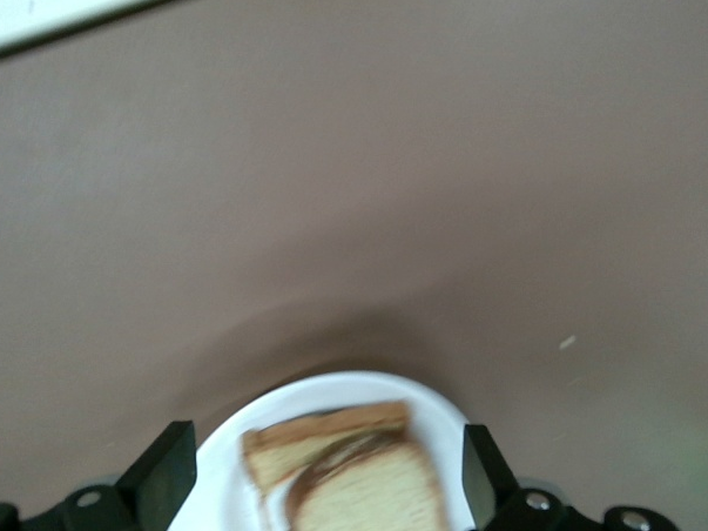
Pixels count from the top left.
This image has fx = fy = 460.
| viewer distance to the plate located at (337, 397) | 31 cm |
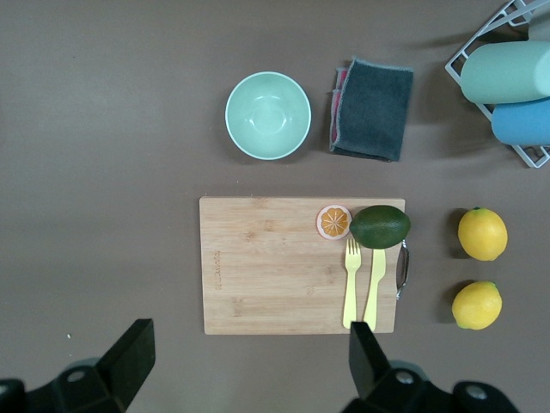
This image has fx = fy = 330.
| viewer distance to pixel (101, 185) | 53 cm |
